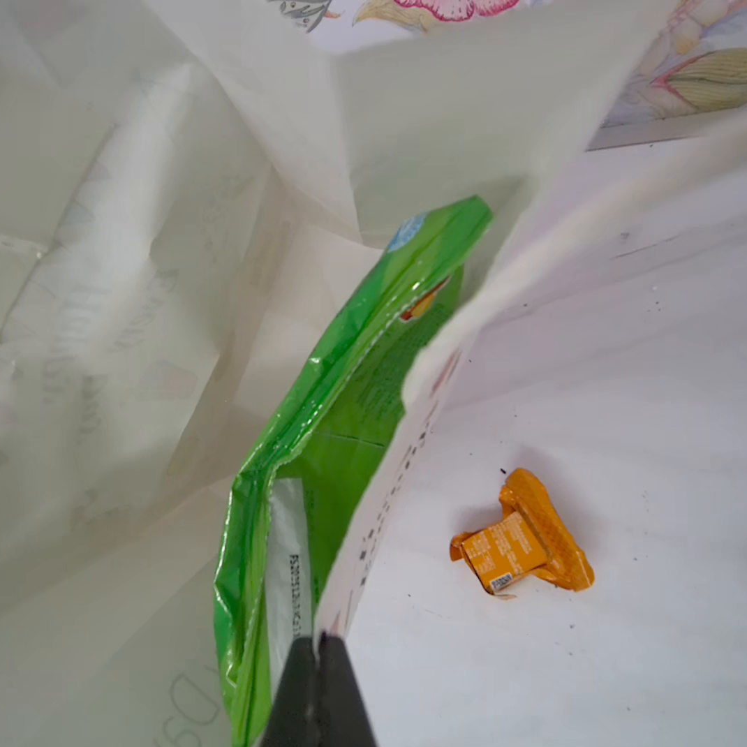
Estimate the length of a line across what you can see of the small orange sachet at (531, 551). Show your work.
Physical span ≈ 5.6 cm
Endpoints: (494, 593), (560, 519)
Span in the image = √((560 − 494)² + (593 − 519)²) = 99 px
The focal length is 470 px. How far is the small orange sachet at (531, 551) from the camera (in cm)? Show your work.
Distance = focal length × physical span ÷ span in the image = 470 × 5.6 ÷ 99 = 26.6 cm
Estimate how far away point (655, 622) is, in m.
0.258
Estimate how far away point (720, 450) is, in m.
0.269
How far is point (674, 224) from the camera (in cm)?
32.3
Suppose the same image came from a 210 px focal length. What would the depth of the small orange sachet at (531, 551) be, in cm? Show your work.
Distance = focal length × physical span ÷ span in the image = 210 × 5.6 ÷ 99 = 11.9 cm
